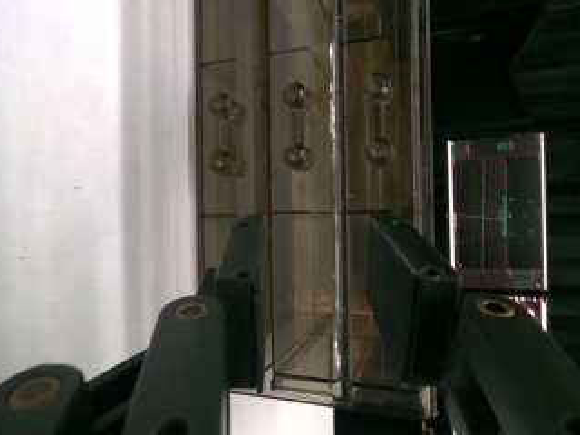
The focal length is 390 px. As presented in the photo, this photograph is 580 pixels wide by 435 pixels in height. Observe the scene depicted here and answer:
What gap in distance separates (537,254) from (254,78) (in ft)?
4.950

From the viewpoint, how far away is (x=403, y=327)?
3.13 inches

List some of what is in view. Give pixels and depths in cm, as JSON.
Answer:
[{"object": "drawer cabinet", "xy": [312, 200], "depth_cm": 16.8}]

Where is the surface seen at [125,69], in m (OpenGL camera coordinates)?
(-0.061, 0.054, -0.143)

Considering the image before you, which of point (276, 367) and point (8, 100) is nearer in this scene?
point (8, 100)

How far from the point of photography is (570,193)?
1626 mm

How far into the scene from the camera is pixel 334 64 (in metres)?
0.163

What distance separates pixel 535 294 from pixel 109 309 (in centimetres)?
156.7

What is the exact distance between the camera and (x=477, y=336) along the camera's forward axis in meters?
0.063

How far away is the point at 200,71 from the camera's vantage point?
0.183m

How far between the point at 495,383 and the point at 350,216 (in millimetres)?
111

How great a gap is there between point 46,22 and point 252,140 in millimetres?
85

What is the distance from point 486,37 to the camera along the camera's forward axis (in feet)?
5.327

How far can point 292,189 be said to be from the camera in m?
0.170

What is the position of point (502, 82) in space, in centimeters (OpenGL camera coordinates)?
(83.3, 52.9, -154.8)

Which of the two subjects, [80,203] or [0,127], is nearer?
[0,127]

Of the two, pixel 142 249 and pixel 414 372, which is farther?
pixel 142 249

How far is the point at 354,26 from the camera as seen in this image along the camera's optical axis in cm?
16.0
